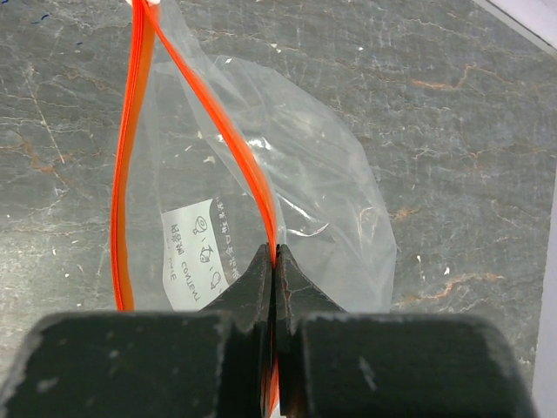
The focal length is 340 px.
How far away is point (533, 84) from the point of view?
51.0 centimetres

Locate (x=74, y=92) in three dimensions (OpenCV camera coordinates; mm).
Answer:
(-173, -99, 285)

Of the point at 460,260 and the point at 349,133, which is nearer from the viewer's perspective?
the point at 349,133

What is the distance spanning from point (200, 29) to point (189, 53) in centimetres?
2.9

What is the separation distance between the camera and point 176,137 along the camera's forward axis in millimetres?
312

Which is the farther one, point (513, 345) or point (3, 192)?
point (513, 345)

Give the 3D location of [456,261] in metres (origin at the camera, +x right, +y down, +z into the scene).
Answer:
(0.224, 0.065, 0.425)

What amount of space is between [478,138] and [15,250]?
0.53 meters

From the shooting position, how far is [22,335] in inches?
10.19

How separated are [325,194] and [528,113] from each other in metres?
0.38

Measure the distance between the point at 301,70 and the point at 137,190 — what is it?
211 mm

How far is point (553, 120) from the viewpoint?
520 millimetres

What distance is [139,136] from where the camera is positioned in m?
0.30

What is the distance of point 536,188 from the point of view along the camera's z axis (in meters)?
0.49

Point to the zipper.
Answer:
[213,117]

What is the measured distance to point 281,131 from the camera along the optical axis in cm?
34.7

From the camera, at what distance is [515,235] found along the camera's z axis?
46.8cm

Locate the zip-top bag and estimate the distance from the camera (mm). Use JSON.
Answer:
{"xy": [330, 200], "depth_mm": 356}

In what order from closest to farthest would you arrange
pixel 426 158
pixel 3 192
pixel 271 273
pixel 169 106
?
1. pixel 271 273
2. pixel 3 192
3. pixel 169 106
4. pixel 426 158
